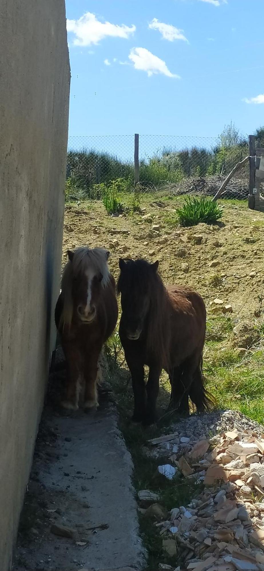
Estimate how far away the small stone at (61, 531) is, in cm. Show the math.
Edge pixels: (50, 527), (75, 535)
True span ≈ 16.3 cm
Apparent span = √((75 - 50)² + (535 - 527)²) = 26 px
Focal length ≈ 580 px
Distance = focal length × true span / apparent span = 580 × 16.3 / 26 = 363.6 cm
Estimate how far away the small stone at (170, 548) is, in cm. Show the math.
Edge pixels: (169, 538), (169, 556)
True span ≈ 11.7 cm
Apparent span = 556 - 538 = 18 px
Distance = focal length × true span / apparent span = 580 × 11.7 / 18 = 377.0 cm
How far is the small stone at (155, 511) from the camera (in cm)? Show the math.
Edge pixels: (144, 513), (166, 513)
True span ≈ 15.6 cm
Apparent span = 166 - 144 = 22 px
Distance = focal length × true span / apparent span = 580 × 15.6 / 22 = 411.3 cm
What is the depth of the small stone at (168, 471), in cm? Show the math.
Edge pixels: (158, 466), (174, 476)
True span ≈ 16.2 cm
Apparent span = √((174 - 158)² + (476 - 466)²) = 19 px
Distance = focal length × true span / apparent span = 580 × 16.2 / 19 = 494.5 cm
